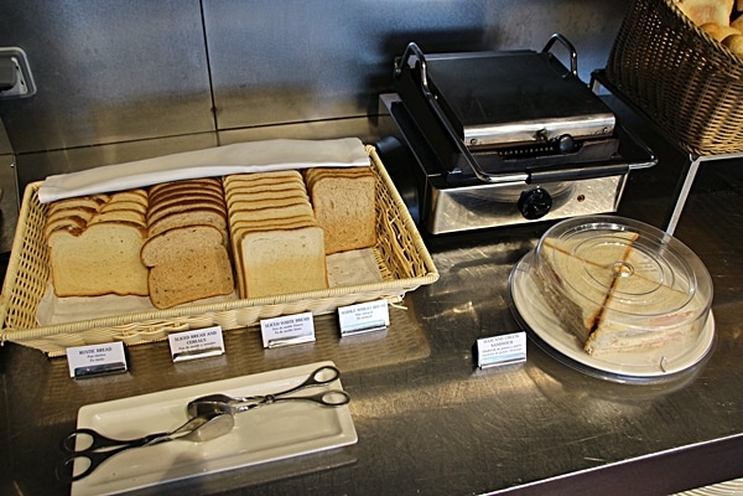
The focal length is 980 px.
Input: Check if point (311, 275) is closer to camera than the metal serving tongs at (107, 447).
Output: no
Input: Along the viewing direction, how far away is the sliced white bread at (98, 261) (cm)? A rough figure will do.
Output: roughly 124 centimeters
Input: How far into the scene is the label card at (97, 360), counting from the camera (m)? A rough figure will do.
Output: roughly 1.18 meters
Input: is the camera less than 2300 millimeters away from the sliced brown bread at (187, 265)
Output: yes
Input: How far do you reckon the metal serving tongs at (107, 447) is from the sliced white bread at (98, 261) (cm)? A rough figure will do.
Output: roughly 26 centimeters
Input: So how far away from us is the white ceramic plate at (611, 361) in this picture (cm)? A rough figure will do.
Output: roughly 121 centimeters
